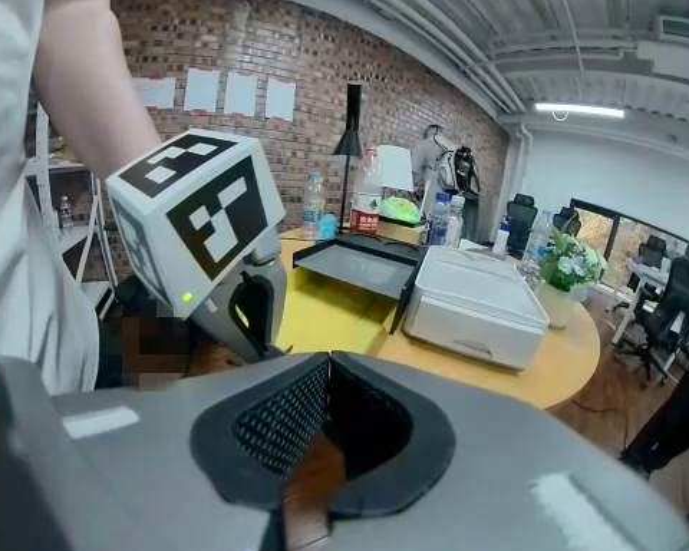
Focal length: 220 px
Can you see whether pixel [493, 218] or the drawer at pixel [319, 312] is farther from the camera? Pixel [493, 218]
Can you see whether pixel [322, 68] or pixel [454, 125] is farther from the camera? Pixel [454, 125]
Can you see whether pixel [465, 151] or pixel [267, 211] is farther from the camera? Pixel [465, 151]
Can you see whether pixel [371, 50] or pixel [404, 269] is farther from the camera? Pixel [371, 50]
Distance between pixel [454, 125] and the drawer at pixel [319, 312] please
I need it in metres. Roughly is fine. 3.1 meters
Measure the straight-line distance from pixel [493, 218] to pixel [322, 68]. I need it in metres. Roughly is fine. 4.0 meters
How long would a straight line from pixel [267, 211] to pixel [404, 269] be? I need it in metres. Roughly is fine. 0.3 meters
